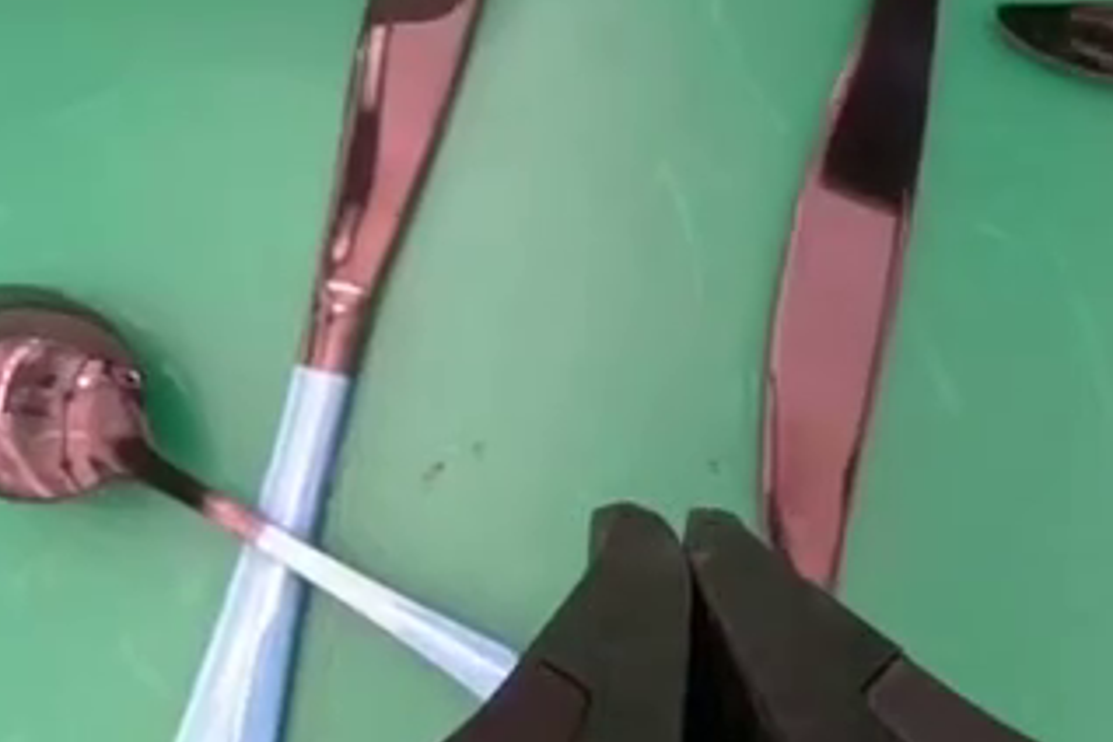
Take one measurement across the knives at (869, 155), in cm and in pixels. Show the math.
Actual size ≈ 1.6 cm
Edges: (821, 145), (914, 165)
Size in the image = √((914 - 821)² + (165 - 145)²) = 95 px
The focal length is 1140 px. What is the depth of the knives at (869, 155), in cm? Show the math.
Distance = focal length × actual size / size in the image = 1140 × 1.6 / 95 = 19.2 cm
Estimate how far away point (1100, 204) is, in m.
0.191
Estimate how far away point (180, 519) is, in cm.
19.0
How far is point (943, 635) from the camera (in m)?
0.180
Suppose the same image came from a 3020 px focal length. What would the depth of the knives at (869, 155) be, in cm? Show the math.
Distance = focal length × actual size / size in the image = 3020 × 1.6 / 95 = 50.9 cm
